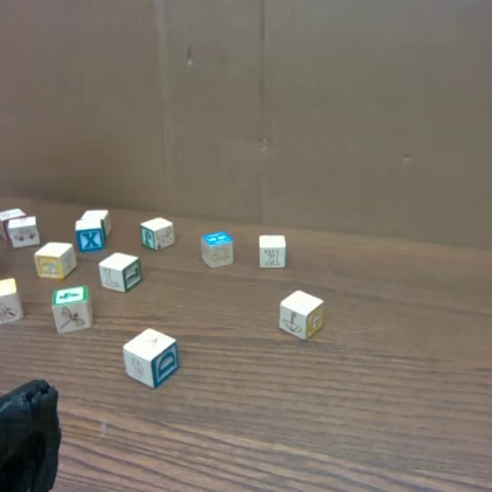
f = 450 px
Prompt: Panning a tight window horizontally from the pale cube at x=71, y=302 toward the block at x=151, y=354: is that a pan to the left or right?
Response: right

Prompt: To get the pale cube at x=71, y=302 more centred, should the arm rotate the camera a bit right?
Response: no

